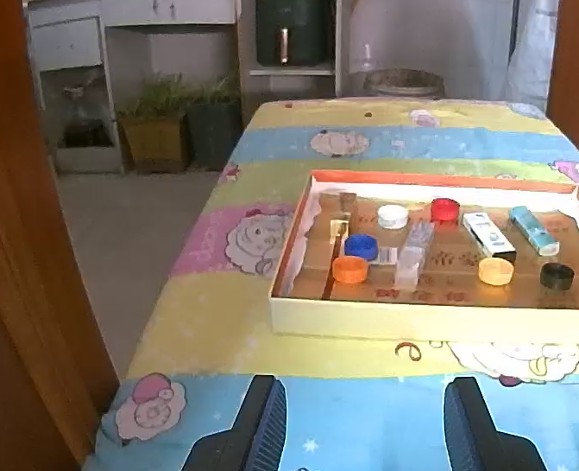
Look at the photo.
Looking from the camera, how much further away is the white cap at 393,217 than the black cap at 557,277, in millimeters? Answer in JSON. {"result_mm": 112}
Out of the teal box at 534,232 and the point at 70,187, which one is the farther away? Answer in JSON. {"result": "point at 70,187"}
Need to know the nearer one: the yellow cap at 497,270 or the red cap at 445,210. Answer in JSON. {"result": "yellow cap"}
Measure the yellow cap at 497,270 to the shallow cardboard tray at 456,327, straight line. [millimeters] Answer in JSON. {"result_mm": 88}
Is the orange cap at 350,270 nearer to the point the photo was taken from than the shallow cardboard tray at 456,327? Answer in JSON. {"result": false}
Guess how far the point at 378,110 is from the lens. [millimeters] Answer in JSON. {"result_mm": 856}
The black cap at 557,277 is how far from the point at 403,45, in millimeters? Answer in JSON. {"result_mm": 1844}
